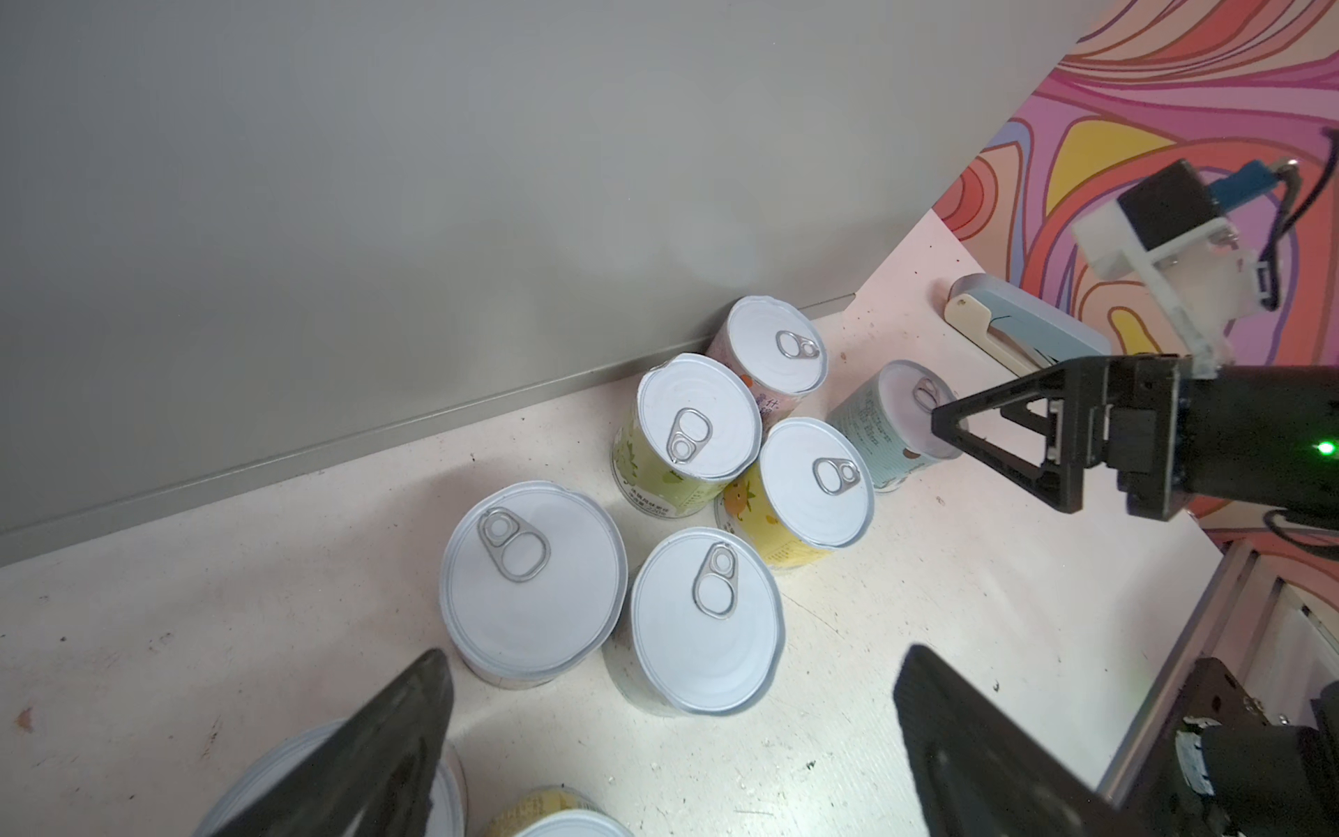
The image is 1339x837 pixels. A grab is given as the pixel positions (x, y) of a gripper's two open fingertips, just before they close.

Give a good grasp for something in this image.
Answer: [[590, 711], [636, 520]]

